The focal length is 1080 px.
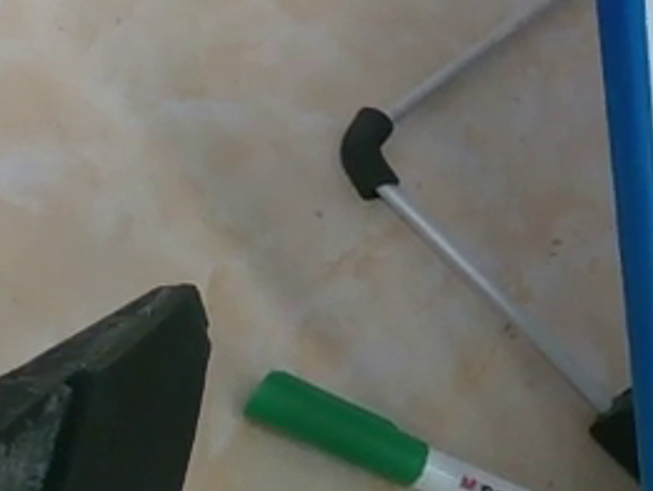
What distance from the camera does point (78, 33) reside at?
0.283 m

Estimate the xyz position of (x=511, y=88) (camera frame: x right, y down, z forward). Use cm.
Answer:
(5.7, -4.8, 32.6)

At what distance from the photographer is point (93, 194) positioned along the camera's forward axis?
0.263 meters

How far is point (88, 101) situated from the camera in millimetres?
275

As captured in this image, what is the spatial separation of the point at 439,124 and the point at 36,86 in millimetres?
109

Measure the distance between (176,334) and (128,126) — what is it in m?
0.147

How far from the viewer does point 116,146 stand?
271 mm

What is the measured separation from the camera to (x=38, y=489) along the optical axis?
0.334 ft

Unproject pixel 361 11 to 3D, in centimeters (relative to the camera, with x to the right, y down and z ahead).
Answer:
(1.1, -7.0, 32.1)

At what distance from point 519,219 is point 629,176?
0.145m

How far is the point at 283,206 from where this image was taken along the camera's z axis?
279 millimetres

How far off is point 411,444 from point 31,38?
13.7 centimetres

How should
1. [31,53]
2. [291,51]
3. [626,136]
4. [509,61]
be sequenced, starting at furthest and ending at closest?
[509,61] → [291,51] → [31,53] → [626,136]

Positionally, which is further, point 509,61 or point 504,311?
point 509,61

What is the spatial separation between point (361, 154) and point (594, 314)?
0.257 ft

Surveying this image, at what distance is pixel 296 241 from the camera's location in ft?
0.902

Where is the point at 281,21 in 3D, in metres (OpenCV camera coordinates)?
(-0.012, -0.064, 0.308)

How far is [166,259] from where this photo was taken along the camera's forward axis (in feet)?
0.857

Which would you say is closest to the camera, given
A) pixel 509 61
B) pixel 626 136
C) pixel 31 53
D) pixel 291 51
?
pixel 626 136

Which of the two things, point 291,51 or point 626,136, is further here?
point 291,51

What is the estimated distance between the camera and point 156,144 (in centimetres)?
27.5
